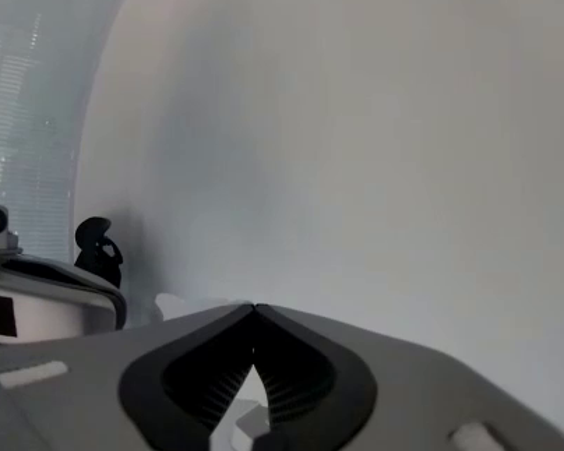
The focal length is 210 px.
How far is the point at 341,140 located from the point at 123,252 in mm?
1098

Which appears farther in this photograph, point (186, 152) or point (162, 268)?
point (162, 268)

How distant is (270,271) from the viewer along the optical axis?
0.383 meters

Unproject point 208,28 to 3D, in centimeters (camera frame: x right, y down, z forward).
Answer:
(-22.1, -63.4, 48.5)

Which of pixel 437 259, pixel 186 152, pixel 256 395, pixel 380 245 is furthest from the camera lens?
pixel 186 152

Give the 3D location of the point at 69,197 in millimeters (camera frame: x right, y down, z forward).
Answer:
(-967, -105, 678)

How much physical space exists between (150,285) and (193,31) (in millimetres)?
1008

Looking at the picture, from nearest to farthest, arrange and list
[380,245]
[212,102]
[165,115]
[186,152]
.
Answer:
[380,245] < [212,102] < [186,152] < [165,115]

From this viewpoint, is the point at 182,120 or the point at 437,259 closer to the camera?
the point at 437,259

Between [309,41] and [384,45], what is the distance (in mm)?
140

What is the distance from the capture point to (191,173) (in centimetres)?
53.2

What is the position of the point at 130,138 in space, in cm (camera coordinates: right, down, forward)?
(-74.8, -42.2, 83.2)

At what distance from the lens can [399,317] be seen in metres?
0.254

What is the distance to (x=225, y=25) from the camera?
435 mm

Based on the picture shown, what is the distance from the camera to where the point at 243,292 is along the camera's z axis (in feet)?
1.404

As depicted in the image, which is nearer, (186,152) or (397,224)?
(397,224)

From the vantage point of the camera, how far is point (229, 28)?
1.391ft

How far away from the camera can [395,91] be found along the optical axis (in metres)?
0.234

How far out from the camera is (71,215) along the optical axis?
0.702m

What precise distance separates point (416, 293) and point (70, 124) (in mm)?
1276

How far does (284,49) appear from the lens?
33.1cm

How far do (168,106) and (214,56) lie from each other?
0.289 meters
